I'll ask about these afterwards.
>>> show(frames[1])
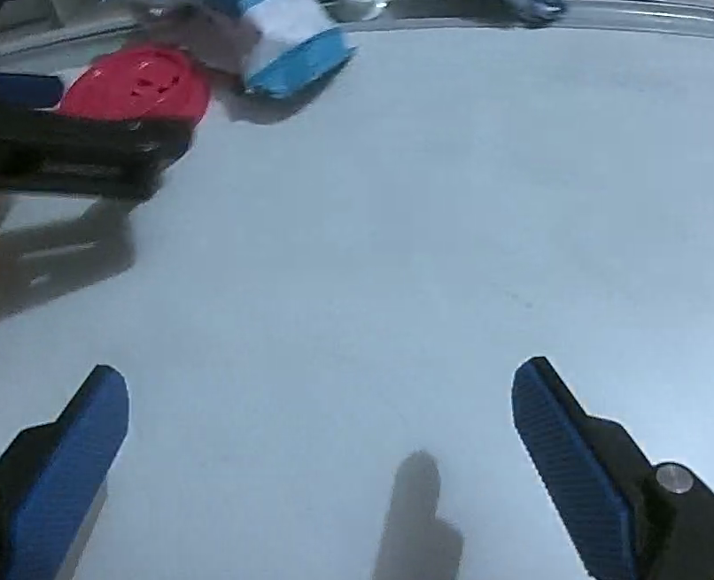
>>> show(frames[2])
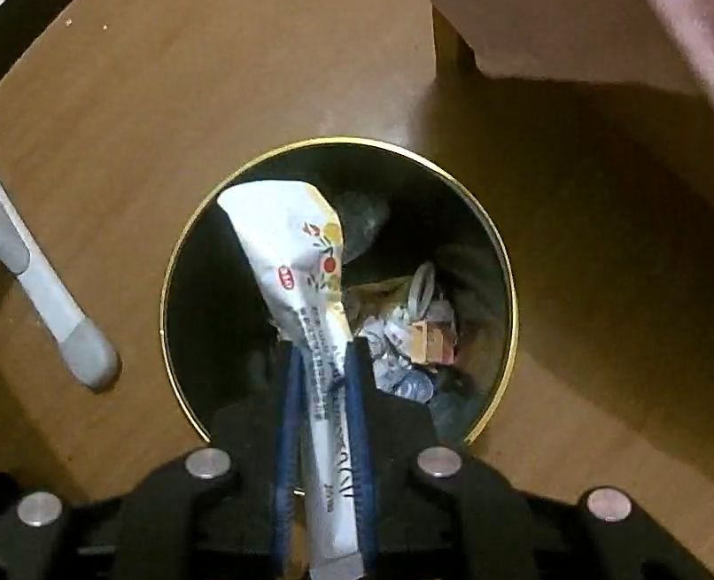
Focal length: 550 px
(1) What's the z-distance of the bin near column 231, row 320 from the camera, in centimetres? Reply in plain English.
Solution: Maybe 45.2 cm.
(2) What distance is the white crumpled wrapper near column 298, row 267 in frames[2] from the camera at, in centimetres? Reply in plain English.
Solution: Looks like 11.5 cm.
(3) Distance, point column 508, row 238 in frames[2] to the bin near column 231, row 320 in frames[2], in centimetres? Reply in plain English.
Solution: That's roughly 31.1 cm.
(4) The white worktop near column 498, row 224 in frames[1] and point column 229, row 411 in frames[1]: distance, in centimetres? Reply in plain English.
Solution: Somewhere around 11.6 cm.
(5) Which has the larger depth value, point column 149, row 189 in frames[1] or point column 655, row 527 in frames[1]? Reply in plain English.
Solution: I'd go with point column 149, row 189 in frames[1].
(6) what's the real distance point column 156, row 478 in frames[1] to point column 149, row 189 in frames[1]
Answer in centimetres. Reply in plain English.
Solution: Roughly 9.6 cm in a straight line.
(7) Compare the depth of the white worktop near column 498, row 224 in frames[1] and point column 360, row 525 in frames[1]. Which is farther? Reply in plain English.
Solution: The white worktop near column 498, row 224 in frames[1] is the more distant one.
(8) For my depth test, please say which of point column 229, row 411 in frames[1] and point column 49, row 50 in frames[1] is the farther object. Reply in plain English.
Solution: It's point column 49, row 50 in frames[1].
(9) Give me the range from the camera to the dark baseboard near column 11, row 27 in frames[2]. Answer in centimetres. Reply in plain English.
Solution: The camera is 67.4 cm from the dark baseboard near column 11, row 27 in frames[2].
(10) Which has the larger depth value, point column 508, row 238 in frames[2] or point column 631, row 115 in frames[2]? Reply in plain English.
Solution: I'd go with point column 508, row 238 in frames[2].
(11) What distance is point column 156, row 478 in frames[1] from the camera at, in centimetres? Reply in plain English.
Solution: Around 15.6 cm.
